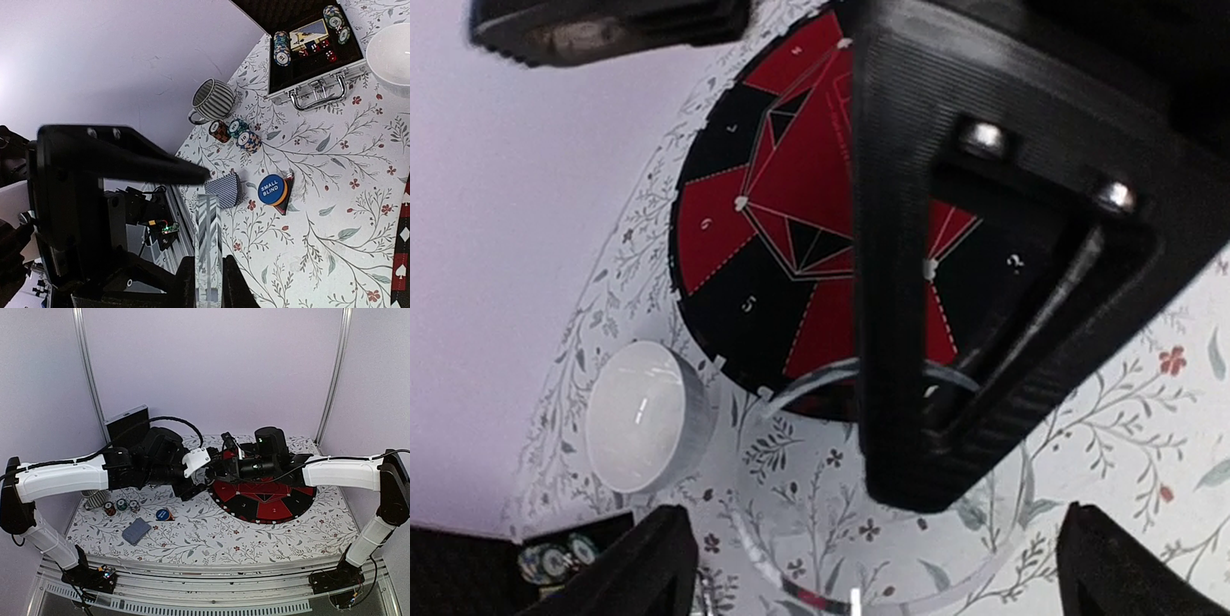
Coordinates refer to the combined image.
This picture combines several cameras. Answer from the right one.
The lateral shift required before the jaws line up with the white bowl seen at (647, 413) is 19 centimeters left.
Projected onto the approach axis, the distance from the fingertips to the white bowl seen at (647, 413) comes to 24 centimeters.
